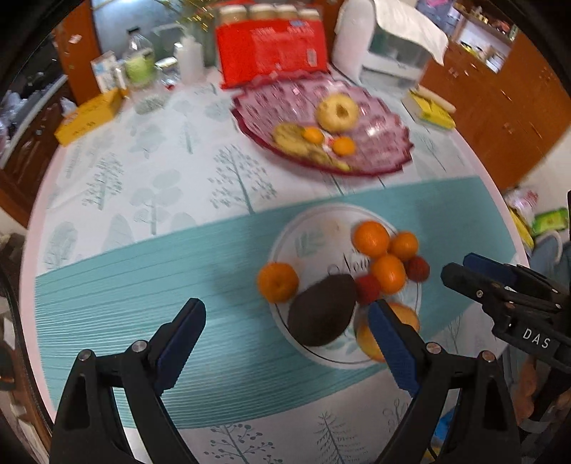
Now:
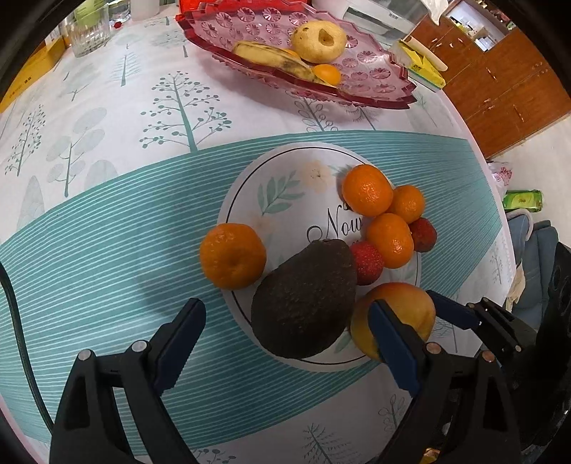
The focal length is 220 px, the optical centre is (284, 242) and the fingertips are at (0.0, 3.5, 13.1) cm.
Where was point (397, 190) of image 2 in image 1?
[395, 236]
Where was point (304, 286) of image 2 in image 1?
[319, 299]
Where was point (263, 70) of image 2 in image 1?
[295, 159]
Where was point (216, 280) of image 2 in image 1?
[266, 296]
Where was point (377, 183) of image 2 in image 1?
[376, 234]
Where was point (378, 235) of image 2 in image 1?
[377, 270]
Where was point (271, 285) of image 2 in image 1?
[299, 298]
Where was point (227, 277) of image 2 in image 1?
[272, 294]
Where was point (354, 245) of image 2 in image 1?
[360, 277]
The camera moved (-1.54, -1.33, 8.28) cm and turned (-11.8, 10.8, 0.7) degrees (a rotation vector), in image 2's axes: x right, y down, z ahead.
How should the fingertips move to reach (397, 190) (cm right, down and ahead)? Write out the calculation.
Match in image 1: (395, 236)
Lens distortion: large, but it mostly cancels out here
With the camera's turn undone = (395, 236) rotated by (11.8, -10.8, -0.7) degrees = (349, 191)
Parallax in x = 349 − 397 = -48 px
Pixels from centre = 349 − 284 = 65 px
Depth = (focal length × move right − pixels from centre × move ahead) / parallax = (220 × (-1.54) − 65 × 8.28) / (-48) = (-338.8 − 538.2) / (-48) = -877 / (-48) = 18.3 cm
Right of the camera ≈ 10.6 cm
Down from the camera ≈ -4.8 cm
From the fingertips = (right, down, depth) − fingertips = (10.6, -4.8, 18.3) − (0.0, 3.5, 13.1) = (10.6, -8.3, 5.2) cm
If I closed now, would that point be between the fingertips? no
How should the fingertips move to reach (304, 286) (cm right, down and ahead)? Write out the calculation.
Match in image 1: (319, 299)
Lens distortion: small
With the camera's turn undone = (319, 299) rotated by (11.8, -10.8, -0.7) degrees = (277, 252)
Parallax in y = 252 − 286 = -34 px
Pixels from centre = 252 − 242 = 10 px
Depth = (focal length × move down − pixels from centre × move ahead) / parallax = (220 × (-1.33) − 10 × 8.28) / (-34) = (-292.6 − 82.8) / (-34) = -375.4 / (-34) = 11.0 cm
Right of the camera = (x − centre x) × depth / focal length = (304 − 284) × 11.0 / 220 = 1.0 cm
Down from the camera = (y − centre y) × depth / focal length = (286 − 242) × 11.0 / 220 = 2.2 cm
From the fingertips = (right, down, depth) − fingertips = (1.0, 2.2, 11.0) − (0.0, 3.5, 13.1) = (1.0, -1.3, -2.1) cm
If I closed now, would that point be between the fingertips? maybe
